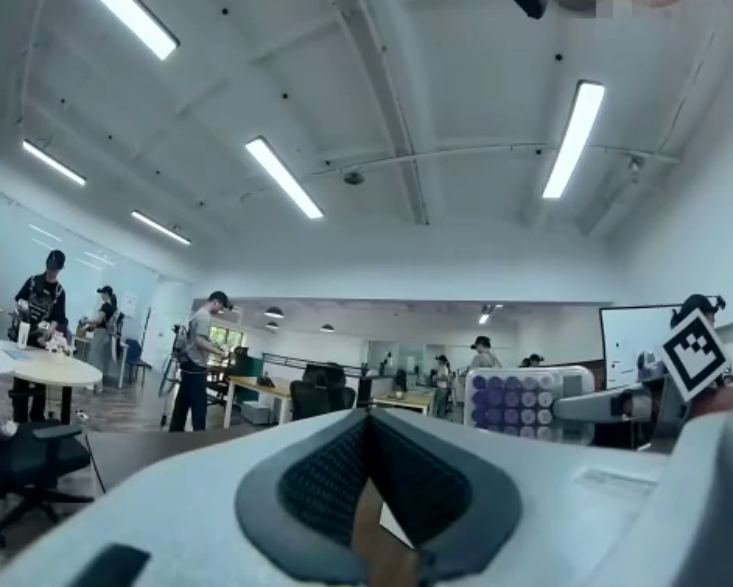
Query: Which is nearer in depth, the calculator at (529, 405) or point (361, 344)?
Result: the calculator at (529, 405)
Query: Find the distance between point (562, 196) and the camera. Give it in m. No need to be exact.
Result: 2.45 meters
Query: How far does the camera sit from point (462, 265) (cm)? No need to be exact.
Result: 317 centimeters
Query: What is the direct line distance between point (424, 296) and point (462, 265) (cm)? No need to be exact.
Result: 71 centimeters
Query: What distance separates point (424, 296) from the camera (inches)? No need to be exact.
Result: 127 inches
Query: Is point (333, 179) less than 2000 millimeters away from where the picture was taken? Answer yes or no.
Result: no
